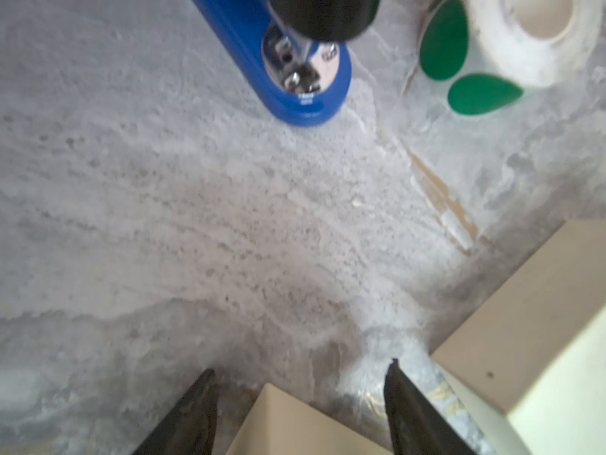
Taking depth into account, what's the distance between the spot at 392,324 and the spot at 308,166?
2.8 inches.
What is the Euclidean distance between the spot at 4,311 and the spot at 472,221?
7.2 inches.
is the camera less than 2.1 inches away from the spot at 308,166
No.
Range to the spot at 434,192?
4.3 inches.
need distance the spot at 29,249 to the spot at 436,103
6.4 inches.
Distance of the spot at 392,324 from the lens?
4.2 inches.
